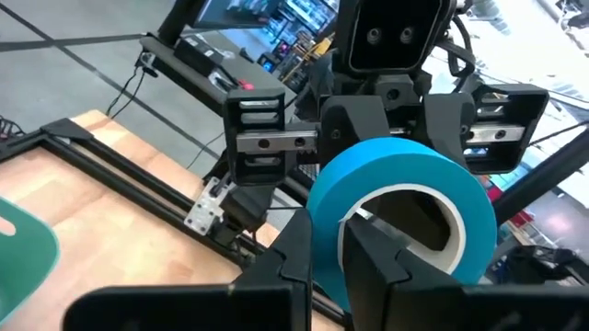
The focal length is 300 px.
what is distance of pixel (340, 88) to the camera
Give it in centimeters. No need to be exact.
18cm.

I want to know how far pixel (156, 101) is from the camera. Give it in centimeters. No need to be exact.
264cm.

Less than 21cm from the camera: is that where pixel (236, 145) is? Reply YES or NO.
YES.

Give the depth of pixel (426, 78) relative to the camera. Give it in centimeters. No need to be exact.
19cm.

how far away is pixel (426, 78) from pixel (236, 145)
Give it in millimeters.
125mm.

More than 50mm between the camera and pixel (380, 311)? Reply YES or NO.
YES.

